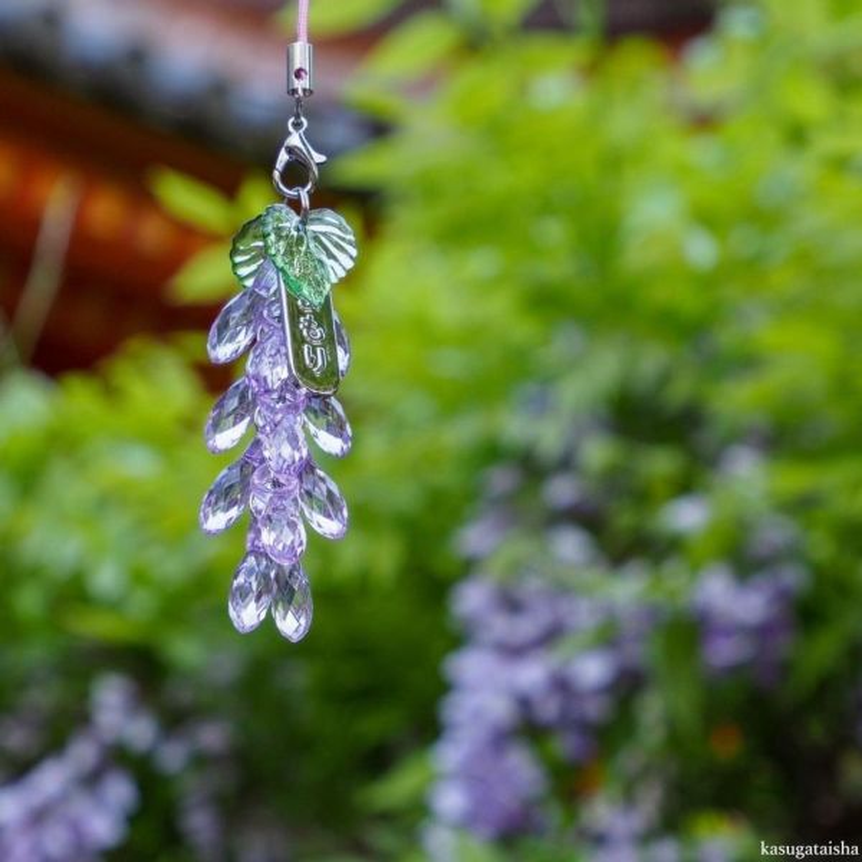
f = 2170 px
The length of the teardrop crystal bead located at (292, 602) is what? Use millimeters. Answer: about 11 mm
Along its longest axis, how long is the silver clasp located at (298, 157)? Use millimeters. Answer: about 16 mm
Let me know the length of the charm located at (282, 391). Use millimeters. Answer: about 83 mm
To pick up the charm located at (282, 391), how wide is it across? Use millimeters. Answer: about 17 mm
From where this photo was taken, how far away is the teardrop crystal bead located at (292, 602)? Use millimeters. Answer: about 300 mm
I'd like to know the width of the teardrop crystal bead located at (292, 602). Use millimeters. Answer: about 6 mm
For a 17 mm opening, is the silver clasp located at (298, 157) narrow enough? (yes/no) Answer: yes
